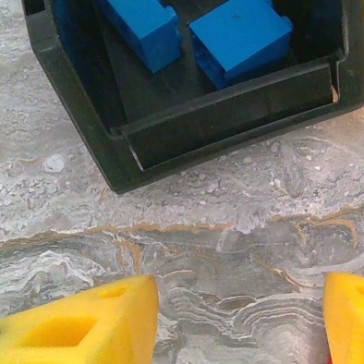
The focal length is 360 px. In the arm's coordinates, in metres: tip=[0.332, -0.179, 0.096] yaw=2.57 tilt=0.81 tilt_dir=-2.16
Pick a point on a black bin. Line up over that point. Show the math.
Black bin: at (210, 120)
Going straight down, the gripper lands at: (235, 294)
Offset right in the picture ≈ -0.011 m
Offset up in the picture ≈ 0.068 m
Picture right, in the arm's axes = (cos(yaw), sin(yaw)) = (cos(2.57), sin(2.57)) = (-0.841, 0.541)
Picture up, in the arm's axes = (-sin(yaw), cos(yaw)) = (-0.541, -0.841)
Move = offset right · picture right + offset up · picture up = -0.011 · (-0.841, 0.541) + 0.068 · (-0.541, -0.841) = (-0.028, -0.063) m
New position = tip + move = (0.332, -0.179) + (-0.028, -0.063) = (0.304, -0.242) m
Length of the move = √((-0.028)² + (-0.063)²) = 0.069 m
Lined up before moving (within 0.02 m)? 0.069 ≥ 0.02, so no
